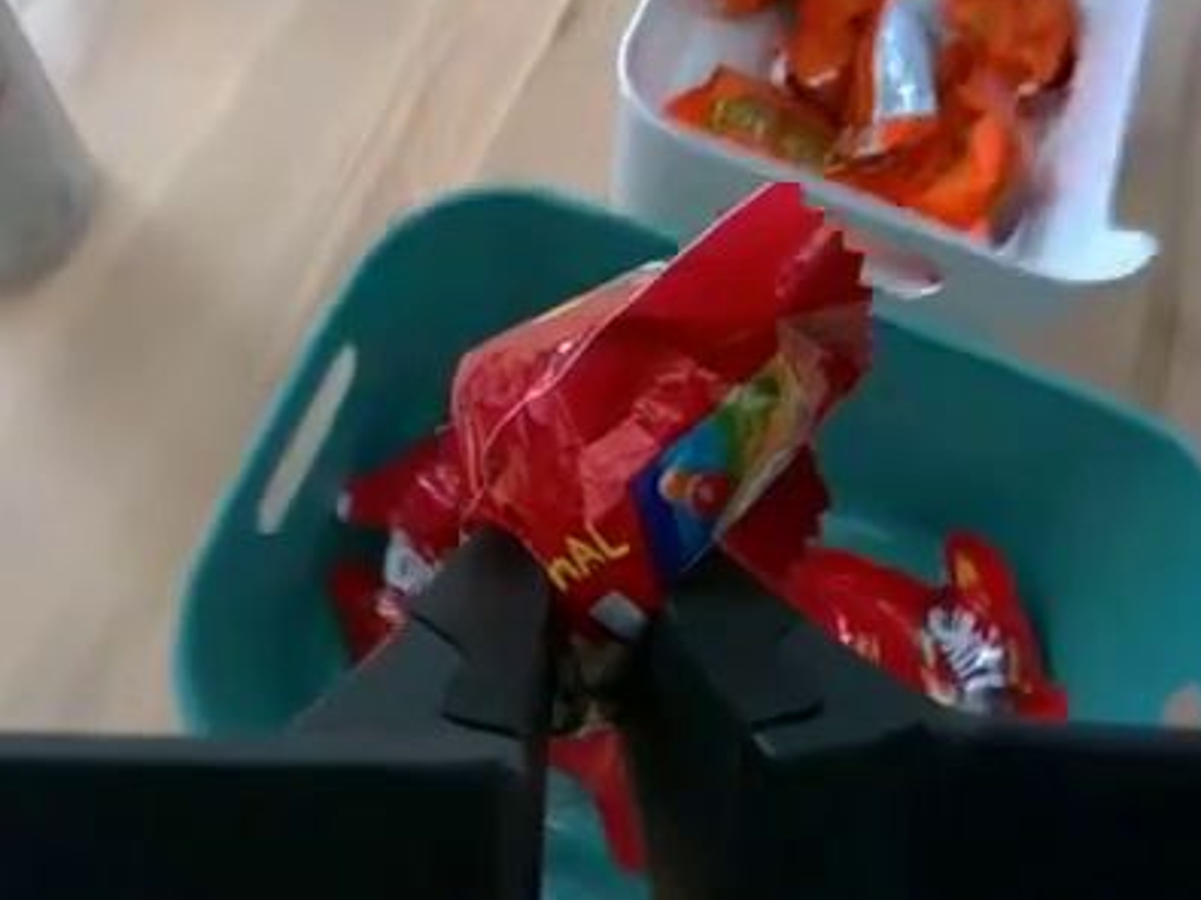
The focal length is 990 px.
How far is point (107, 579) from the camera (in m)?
0.27
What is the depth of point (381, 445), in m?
0.26
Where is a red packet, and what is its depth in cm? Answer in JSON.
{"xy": [643, 399], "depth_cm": 8.6}
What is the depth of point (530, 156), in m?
0.34
